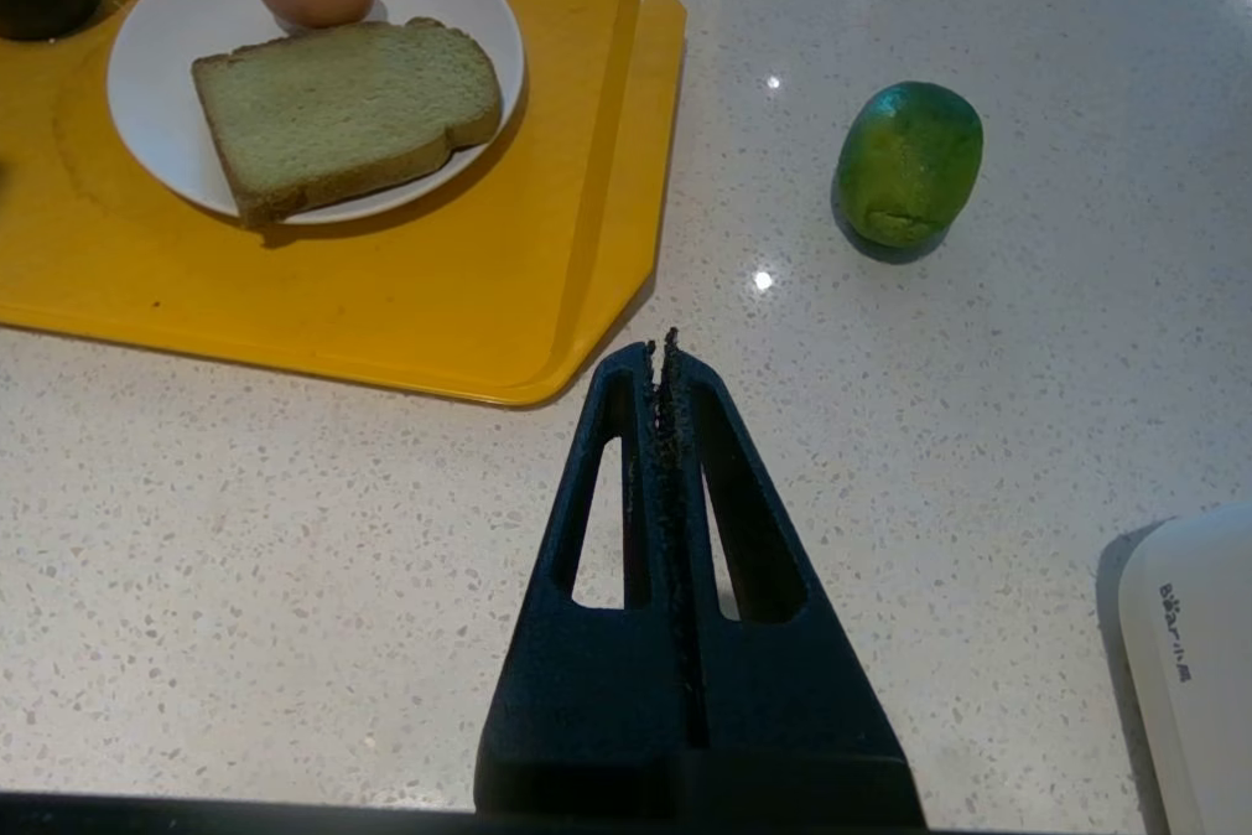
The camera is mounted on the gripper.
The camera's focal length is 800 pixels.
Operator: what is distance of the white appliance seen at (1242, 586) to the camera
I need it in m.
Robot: 0.242 m
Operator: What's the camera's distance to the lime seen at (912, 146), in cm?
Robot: 32.8 cm
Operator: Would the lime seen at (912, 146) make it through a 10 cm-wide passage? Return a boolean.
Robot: true
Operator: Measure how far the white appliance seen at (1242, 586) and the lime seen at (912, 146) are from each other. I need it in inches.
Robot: 7.7 in
